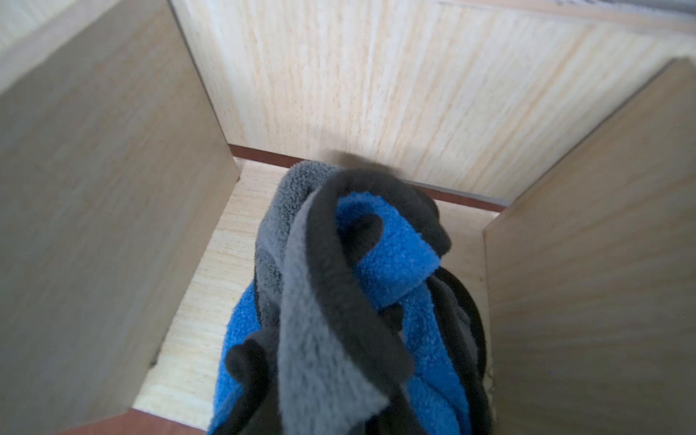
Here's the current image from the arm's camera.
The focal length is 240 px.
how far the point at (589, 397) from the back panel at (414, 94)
119 mm
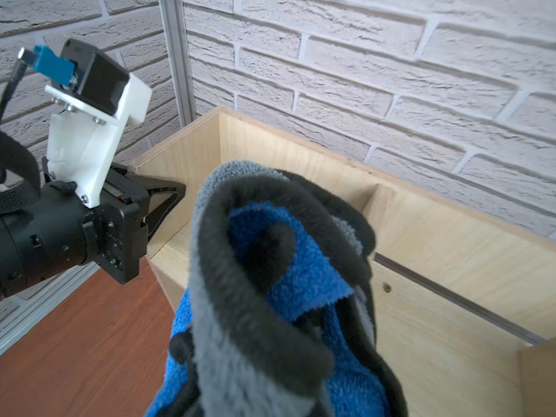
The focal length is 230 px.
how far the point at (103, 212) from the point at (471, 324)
358 mm
